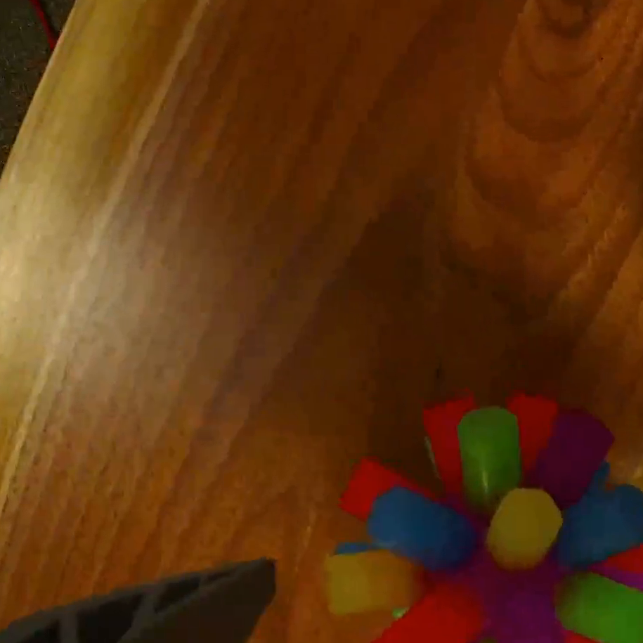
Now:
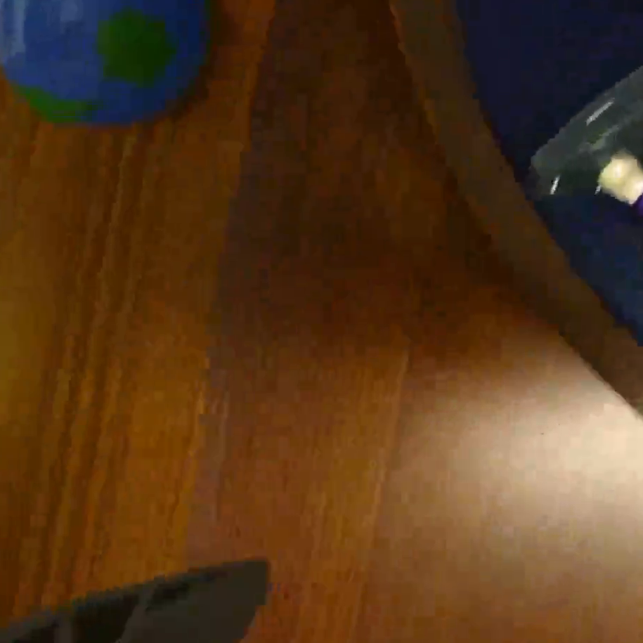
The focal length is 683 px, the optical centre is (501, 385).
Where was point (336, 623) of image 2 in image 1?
out of view
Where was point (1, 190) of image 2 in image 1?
[537, 341]
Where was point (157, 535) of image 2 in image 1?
out of view
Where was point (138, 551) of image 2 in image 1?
out of view
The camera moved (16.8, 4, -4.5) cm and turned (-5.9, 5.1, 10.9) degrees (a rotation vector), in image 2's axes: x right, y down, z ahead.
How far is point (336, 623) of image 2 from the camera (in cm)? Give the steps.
Same point in image 1: out of view, so can't triangulate
Depth by eye: about 24.6 cm
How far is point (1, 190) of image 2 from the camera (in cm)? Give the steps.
Same point in image 1: (537, 341)
Lens distortion: too large to triangulate
Depth by eye: about 22.2 cm
